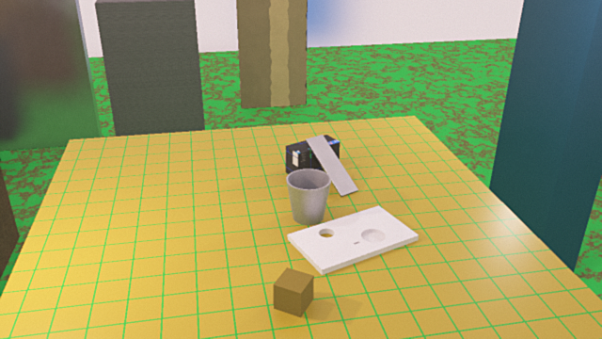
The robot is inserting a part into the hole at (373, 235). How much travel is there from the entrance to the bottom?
0.008 meters
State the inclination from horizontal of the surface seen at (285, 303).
90°
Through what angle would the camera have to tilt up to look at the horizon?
27°
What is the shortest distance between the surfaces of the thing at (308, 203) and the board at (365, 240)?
0.015 meters
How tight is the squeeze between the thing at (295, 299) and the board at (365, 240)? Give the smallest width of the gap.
0.061 meters
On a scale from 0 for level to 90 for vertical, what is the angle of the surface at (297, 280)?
0°
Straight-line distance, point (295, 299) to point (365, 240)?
0.221 meters
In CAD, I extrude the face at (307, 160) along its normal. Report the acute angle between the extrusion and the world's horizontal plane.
0°
